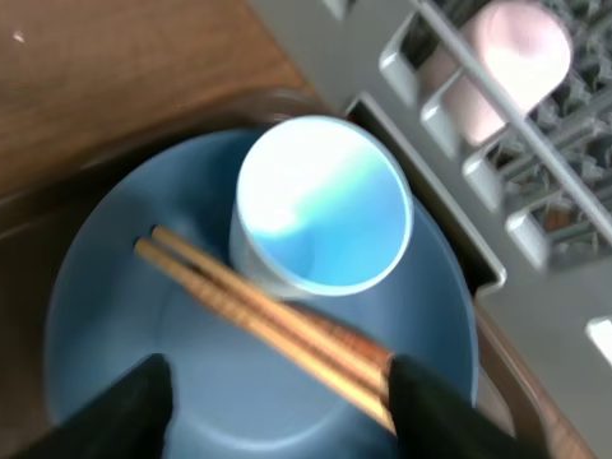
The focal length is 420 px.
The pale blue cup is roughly 7.6 cm across.
